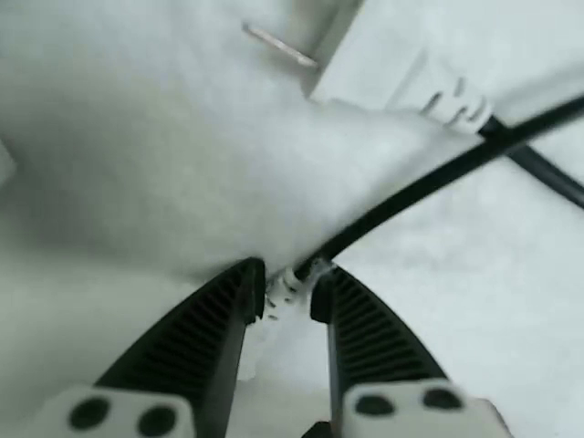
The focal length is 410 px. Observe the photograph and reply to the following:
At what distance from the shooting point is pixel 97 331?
0.461ft

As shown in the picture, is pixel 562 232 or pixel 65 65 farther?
pixel 562 232

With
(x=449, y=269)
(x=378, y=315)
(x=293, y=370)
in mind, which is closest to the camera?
(x=378, y=315)

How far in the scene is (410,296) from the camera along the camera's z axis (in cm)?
13.4

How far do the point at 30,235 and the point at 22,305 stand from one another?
0.031m

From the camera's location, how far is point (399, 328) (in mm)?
99

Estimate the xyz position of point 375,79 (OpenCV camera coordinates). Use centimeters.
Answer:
(1.9, -2.9, 8.9)

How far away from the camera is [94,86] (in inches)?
3.55

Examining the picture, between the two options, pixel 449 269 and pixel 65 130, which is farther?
pixel 449 269

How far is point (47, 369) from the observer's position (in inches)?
6.00

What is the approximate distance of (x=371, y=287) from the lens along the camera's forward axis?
0.432ft

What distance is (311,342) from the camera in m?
0.148

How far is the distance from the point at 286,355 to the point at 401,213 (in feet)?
0.236

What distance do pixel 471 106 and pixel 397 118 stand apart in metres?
0.016

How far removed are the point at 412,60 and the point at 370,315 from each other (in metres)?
0.060

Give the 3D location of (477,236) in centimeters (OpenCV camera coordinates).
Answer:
(5.4, 0.6, 11.8)

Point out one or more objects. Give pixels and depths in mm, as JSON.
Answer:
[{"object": "two-prong plug", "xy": [374, 60], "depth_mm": 87}]

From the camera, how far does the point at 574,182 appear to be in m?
0.105
